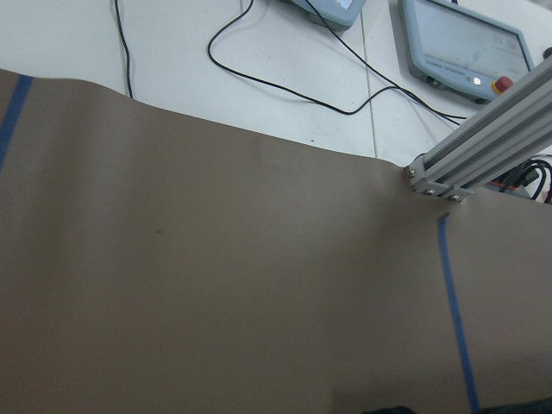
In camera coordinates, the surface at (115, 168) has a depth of 32.2 cm.
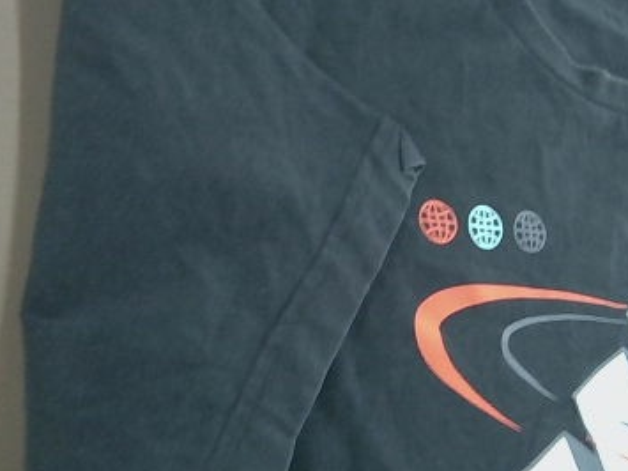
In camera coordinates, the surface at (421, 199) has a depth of 31.5 cm.
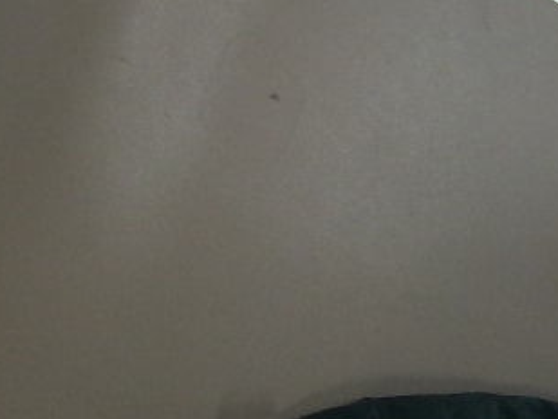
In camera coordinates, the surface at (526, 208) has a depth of 36.0 cm.
